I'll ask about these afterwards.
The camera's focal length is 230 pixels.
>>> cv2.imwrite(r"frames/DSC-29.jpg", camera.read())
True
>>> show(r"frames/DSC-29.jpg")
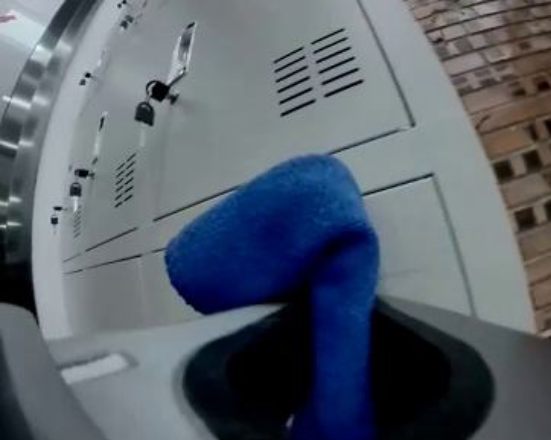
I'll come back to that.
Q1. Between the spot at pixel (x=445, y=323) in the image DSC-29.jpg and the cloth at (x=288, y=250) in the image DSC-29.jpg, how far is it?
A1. 2.4 inches

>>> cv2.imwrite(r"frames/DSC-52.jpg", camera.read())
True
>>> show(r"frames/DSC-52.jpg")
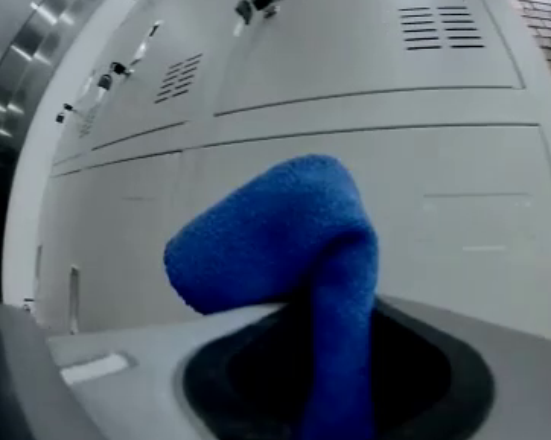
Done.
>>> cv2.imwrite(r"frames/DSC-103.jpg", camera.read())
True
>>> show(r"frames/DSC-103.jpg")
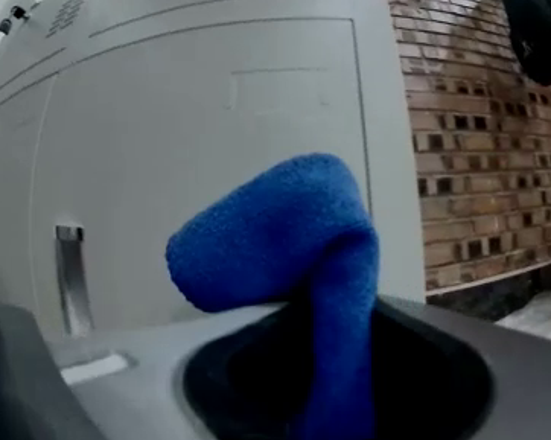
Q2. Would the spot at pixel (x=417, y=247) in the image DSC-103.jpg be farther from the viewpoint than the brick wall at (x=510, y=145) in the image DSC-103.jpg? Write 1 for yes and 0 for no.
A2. 0

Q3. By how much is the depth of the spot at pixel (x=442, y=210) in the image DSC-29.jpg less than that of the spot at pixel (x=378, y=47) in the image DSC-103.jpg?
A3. 0.9 inches

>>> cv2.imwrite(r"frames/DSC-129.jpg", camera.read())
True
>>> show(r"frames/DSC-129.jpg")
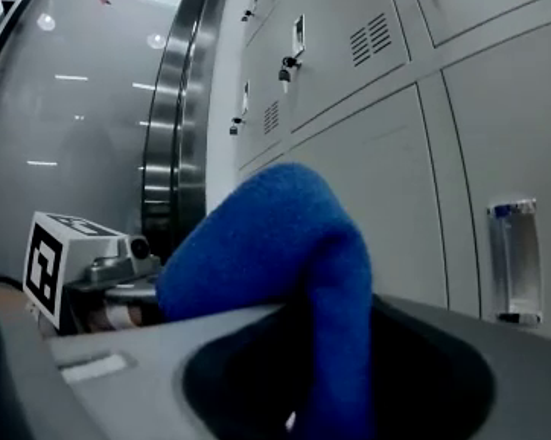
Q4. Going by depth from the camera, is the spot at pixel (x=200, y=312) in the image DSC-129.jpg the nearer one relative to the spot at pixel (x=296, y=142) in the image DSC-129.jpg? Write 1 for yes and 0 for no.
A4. 1

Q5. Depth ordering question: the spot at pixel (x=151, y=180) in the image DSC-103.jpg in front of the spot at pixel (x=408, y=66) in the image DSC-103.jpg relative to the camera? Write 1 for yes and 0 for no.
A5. 1

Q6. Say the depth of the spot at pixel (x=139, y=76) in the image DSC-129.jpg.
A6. 28.8 inches

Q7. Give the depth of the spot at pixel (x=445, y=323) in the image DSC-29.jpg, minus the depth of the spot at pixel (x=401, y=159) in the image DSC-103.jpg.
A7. -2.2 inches

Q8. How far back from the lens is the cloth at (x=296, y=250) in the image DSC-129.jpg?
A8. 3.4 inches

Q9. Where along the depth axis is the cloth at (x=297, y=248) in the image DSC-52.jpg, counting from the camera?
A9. 3.5 inches

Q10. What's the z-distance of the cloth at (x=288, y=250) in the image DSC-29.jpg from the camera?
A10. 3.5 inches

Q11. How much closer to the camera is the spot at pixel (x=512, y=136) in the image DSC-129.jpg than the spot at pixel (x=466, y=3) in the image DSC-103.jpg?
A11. 13.0 inches

